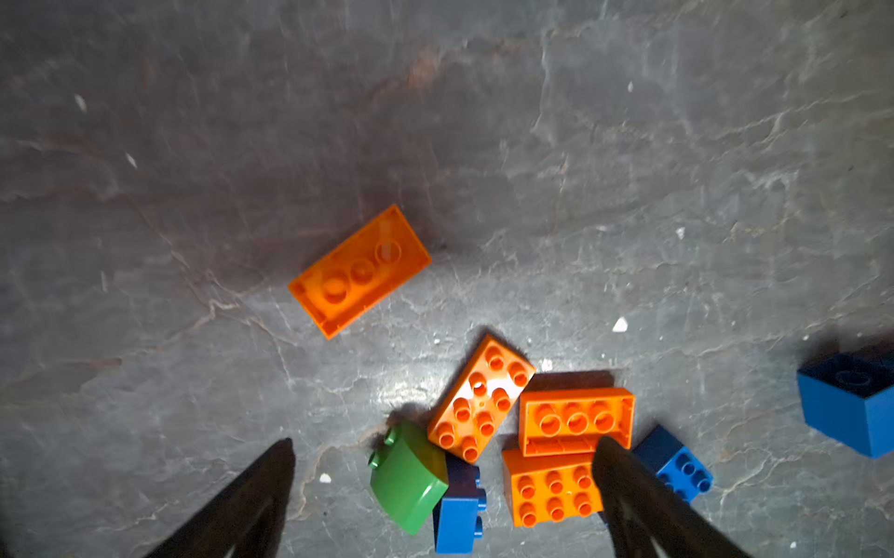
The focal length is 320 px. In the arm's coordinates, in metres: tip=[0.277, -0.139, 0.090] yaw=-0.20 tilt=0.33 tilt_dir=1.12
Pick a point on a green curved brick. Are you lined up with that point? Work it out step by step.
Green curved brick: pixel (409, 475)
Spot straight below the gripper: (428, 350)
Error right in the picture ≈ -0.012 m
Error up in the picture ≈ -0.050 m
Picture right, in the arm's axes = (cos(yaw), sin(yaw)) = (cos(-0.20), sin(-0.20)) = (0.980, -0.199)
Picture up, in the arm's axes = (-sin(yaw), cos(yaw)) = (0.199, 0.980)
Move = error right * picture right + error up * picture up = -0.012 * (0.980, -0.199) + (-0.050) * (0.199, 0.980) = (-0.022, -0.047) m
Target = tip + move = (0.277, -0.139) + (-0.022, -0.047) = (0.255, -0.186) m
Distance to move = sqrt((-0.022)^2 + (-0.047)^2) = 0.052 m
Lined up (within 0.02 m)? 0.052 >= 0.02, so no
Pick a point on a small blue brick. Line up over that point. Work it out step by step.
Small blue brick: pixel (460, 512)
Spot straight below the gripper: (428, 350)
Error right in the picture ≈ 0.013 m
Error up in the picture ≈ -0.070 m
Picture right, in the arm's axes = (cos(yaw), sin(yaw)) = (cos(-0.20), sin(-0.20)) = (0.980, -0.199)
Picture up, in the arm's axes = (-sin(yaw), cos(yaw)) = (0.199, 0.980)
Move = error right * picture right + error up * picture up = 0.013 * (0.980, -0.199) + (-0.070) * (0.199, 0.980) = (-0.001, -0.071) m
Target = tip + move = (0.277, -0.139) + (-0.001, -0.071) = (0.276, -0.210) m
Distance to move = sqrt((-0.001)^2 + (-0.071)^2) = 0.071 m
Lined up already (within 0.02 m)? 0.071 >= 0.02, so no
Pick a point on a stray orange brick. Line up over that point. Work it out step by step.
Stray orange brick: pixel (360, 270)
Spot straight below the gripper: (428, 350)
Error right in the picture ≈ -0.033 m
Error up in the picture ≈ 0.044 m
Picture right, in the arm's axes = (cos(yaw), sin(yaw)) = (cos(-0.20), sin(-0.20)) = (0.980, -0.199)
Picture up, in the arm's axes = (-sin(yaw), cos(yaw)) = (0.199, 0.980)
Move = error right * picture right + error up * picture up = -0.033 * (0.980, -0.199) + 0.044 * (0.199, 0.980) = (-0.024, 0.050) m
Target = tip + move = (0.277, -0.139) + (-0.024, 0.050) = (0.253, -0.089) m
Distance to move = sqrt((-0.024)^2 + 0.050^2) = 0.055 m
Lined up already (within 0.02 m)? 0.055 >= 0.02, so no
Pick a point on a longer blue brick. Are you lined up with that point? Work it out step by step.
Longer blue brick: pixel (674, 466)
Spot straight below the gripper: (428, 350)
Error right in the picture ≈ 0.141 m
Error up in the picture ≈ -0.065 m
Picture right, in the arm's axes = (cos(yaw), sin(yaw)) = (cos(-0.20), sin(-0.20)) = (0.980, -0.199)
Picture up, in the arm's axes = (-sin(yaw), cos(yaw)) = (0.199, 0.980)
Move = error right * picture right + error up * picture up = 0.141 * (0.980, -0.199) + (-0.065) * (0.199, 0.980) = (0.125, -0.092) m
Target = tip + move = (0.277, -0.139) + (0.125, -0.092) = (0.402, -0.231) m
Distance to move = sqrt(0.125^2 + (-0.092)^2) = 0.155 m
Lined up (within 0.02 m)? 0.155 >= 0.02, so no
